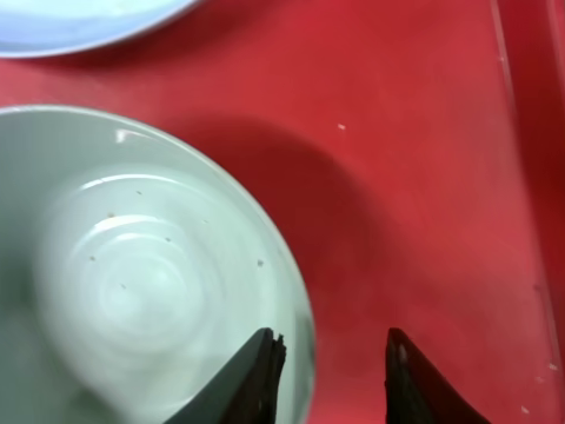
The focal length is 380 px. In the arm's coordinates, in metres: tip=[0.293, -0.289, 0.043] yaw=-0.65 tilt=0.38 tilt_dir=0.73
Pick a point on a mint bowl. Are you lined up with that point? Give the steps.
Mint bowl: pixel (111, 283)
Spot straight below the gripper: (321, 292)
Gap right in the image ≈ -0.074 m
Gap up in the image ≈ 0.005 m
Image right, in the arm's axes = (cos(yaw), sin(yaw)) = (cos(-0.65), sin(-0.65)) = (0.796, -0.605)
Image up, in the arm's axes = (-sin(yaw), cos(yaw)) = (0.605, 0.796)
Move = gap right × image right + gap up × image up = -0.074 × (0.796, -0.605) + 0.005 × (0.605, 0.796) = (-0.056, 0.049) m
Goal = tip + move = (0.293, -0.289) + (-0.056, 0.049) = (0.237, -0.240) m
Distance to move = √((-0.056)² + 0.049²) = 0.074 m
Lined up (within 0.02 m)? 0.074 ≥ 0.02, so no
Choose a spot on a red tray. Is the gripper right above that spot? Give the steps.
Red tray: pixel (451, 153)
Spot straight below the gripper: (321, 292)
Gap right in the image ≈ 0.047 m
Gap up in the image ≈ 0.052 m
Image right, in the arm's axes = (cos(yaw), sin(yaw)) = (cos(-0.65), sin(-0.65)) = (0.796, -0.605)
Image up, in the arm's axes = (-sin(yaw), cos(yaw)) = (0.605, 0.796)
Move = gap right × image right + gap up × image up = 0.047 × (0.796, -0.605) + 0.052 × (0.605, 0.796) = (0.069, 0.013) m
Goal = tip + move = (0.293, -0.289) + (0.069, 0.013) = (0.362, -0.276) m
Distance to move = √(0.069² + 0.013²) = 0.070 m
Lined up (within 0.02 m)? 0.070 ≥ 0.02, so no
